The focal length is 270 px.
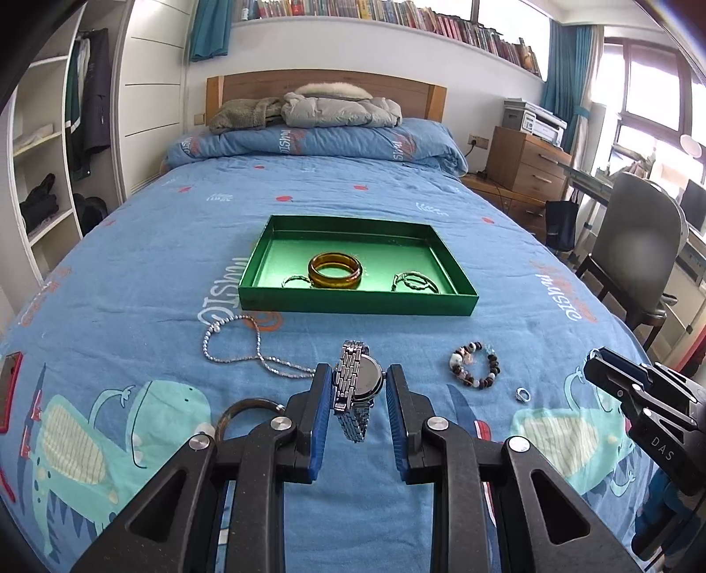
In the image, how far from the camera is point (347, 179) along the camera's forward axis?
0.843 m

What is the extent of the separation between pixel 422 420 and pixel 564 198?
2.257m

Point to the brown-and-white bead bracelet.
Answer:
(475, 368)

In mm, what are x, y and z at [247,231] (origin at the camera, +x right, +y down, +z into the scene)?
(-212, -131, 475)

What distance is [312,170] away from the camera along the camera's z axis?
35.48 inches

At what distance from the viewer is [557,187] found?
4.799 ft

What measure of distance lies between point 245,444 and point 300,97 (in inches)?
57.89

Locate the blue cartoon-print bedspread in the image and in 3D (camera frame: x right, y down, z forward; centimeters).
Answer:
(353, 185), at (-1.7, -35.5, 79.1)

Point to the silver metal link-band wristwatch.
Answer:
(358, 385)

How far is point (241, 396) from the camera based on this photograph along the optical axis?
229 millimetres

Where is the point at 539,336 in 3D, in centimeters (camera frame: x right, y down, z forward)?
(26.7, 5.4, 33.5)

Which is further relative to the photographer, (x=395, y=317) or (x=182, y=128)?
(x=182, y=128)

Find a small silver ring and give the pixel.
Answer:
(522, 395)

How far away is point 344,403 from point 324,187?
2.440 feet

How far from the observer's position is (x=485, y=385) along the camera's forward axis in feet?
0.843

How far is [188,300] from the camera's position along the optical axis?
31.1 centimetres

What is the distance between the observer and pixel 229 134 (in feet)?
3.392

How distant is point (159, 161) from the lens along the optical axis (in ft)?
3.896

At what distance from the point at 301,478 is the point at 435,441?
39 millimetres

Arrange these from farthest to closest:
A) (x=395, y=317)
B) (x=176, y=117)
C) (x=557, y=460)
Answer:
(x=176, y=117) → (x=395, y=317) → (x=557, y=460)
